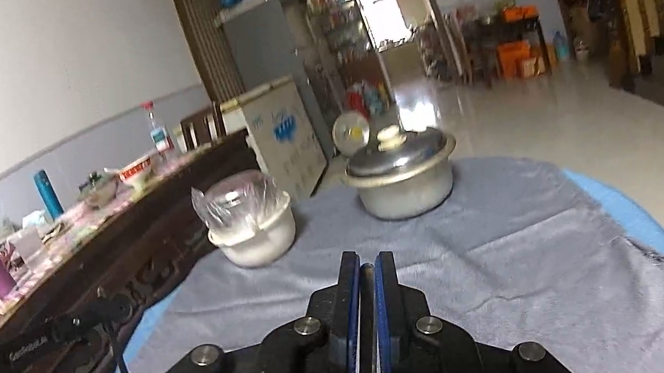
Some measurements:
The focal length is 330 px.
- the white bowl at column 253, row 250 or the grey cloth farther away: The white bowl
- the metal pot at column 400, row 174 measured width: 19.1 centimetres
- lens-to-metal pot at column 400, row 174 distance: 52.8 centimetres
